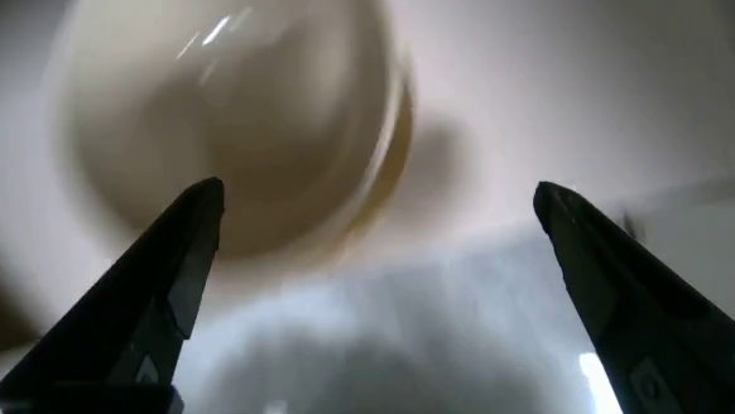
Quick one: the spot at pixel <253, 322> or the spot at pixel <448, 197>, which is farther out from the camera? spot at pixel <253, 322>
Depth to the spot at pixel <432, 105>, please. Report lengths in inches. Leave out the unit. 19.2
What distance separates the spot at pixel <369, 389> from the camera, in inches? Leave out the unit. 25.0
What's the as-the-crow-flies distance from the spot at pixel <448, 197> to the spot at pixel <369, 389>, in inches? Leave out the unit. 13.4
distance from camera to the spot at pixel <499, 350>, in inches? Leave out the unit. 23.4
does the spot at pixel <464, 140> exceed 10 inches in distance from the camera Yes.
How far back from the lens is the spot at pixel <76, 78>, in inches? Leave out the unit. 11.4
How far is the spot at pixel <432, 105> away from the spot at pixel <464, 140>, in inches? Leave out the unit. 2.2
